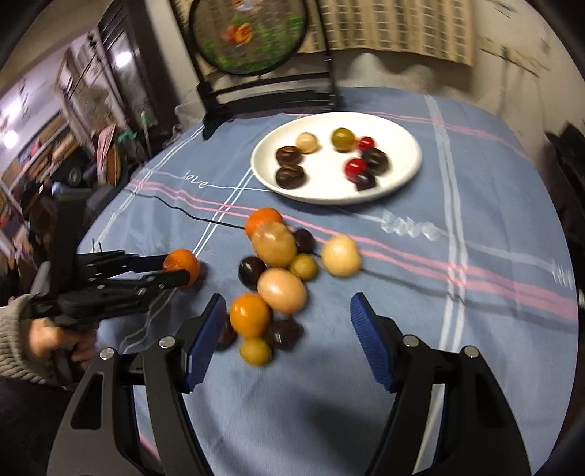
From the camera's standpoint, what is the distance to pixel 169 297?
0.817 ft

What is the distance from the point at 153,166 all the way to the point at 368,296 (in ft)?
1.87

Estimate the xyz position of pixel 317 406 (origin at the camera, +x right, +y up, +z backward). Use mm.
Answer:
(23, -137, -146)

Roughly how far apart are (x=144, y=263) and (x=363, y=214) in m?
0.27

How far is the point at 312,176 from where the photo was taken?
318 millimetres

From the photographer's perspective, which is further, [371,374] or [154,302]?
[154,302]

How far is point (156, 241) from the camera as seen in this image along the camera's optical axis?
1.010 feet

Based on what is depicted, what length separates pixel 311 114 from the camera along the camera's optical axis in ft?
1.57

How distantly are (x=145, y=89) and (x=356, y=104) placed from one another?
1.53 meters

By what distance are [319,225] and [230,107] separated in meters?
0.48

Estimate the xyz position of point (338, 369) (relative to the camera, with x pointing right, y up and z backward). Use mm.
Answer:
(40, -109, -164)

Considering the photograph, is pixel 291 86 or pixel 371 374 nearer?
pixel 371 374

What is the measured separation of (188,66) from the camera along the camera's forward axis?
1.08m

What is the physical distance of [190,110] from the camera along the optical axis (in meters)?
1.01

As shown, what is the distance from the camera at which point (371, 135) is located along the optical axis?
34.9 cm

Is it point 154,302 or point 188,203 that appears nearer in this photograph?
point 154,302

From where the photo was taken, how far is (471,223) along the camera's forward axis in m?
0.20

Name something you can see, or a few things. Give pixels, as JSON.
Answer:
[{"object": "plate", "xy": [329, 196]}]
